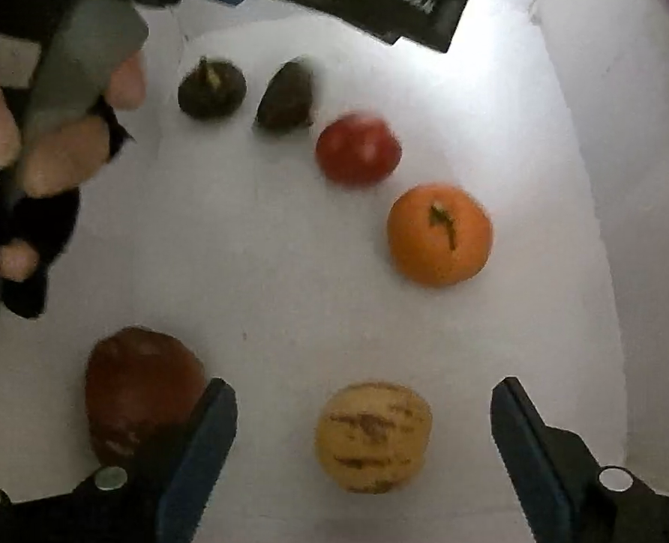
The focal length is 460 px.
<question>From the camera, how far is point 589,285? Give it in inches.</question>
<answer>Estimated at 8.1 inches.</answer>
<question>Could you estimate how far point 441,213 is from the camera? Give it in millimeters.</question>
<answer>Roughly 194 millimeters from the viewpoint.</answer>
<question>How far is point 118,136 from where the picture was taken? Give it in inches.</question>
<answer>It's roughly 4.6 inches from the lens.</answer>
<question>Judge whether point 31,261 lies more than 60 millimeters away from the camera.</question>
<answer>Yes</answer>
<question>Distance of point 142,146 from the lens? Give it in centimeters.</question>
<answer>It's about 24.8 centimeters away.</answer>
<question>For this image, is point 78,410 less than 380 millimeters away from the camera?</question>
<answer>Yes</answer>
